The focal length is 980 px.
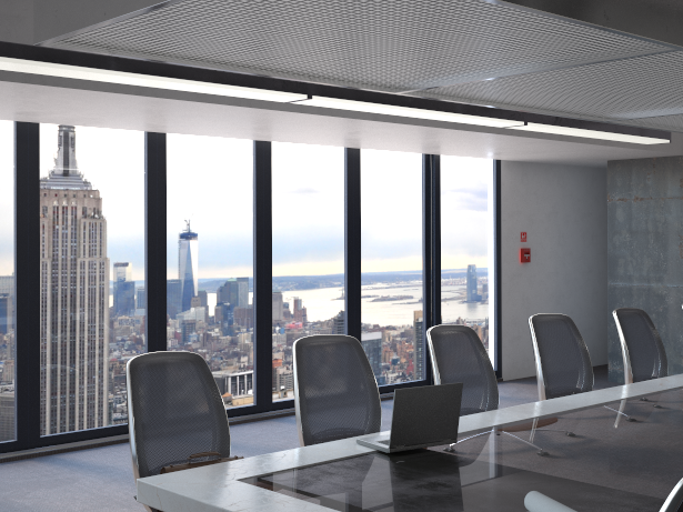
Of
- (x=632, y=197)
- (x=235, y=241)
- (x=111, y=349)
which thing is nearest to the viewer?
(x=111, y=349)

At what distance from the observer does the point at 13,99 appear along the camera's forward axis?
20.1 ft

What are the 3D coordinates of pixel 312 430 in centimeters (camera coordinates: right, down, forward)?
(-14, 86, 486)

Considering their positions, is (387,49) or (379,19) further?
(387,49)

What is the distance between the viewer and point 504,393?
34.5 feet

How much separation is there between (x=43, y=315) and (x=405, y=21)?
217 inches

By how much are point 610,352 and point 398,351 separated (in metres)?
2.67

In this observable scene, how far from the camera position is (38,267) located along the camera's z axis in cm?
763

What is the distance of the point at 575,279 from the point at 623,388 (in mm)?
6559

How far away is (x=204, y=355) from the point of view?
8717 mm

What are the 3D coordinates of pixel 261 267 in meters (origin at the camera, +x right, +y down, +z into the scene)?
(-0.74, 0.10, 9.11)

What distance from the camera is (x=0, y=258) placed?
7.44m

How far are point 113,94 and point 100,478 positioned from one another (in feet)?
8.89

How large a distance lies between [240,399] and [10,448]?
2.18m

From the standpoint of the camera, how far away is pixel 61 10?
301 centimetres

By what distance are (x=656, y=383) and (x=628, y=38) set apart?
3.48m

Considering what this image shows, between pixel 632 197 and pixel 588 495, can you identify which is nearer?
pixel 588 495

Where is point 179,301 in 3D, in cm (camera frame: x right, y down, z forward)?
(-140, 39, 852)

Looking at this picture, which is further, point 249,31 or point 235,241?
point 235,241

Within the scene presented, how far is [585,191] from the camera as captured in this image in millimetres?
12539

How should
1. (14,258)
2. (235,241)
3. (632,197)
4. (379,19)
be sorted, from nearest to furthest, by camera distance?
(379,19) < (14,258) < (235,241) < (632,197)

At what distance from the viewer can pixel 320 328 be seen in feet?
31.6

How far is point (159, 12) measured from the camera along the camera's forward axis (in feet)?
9.18
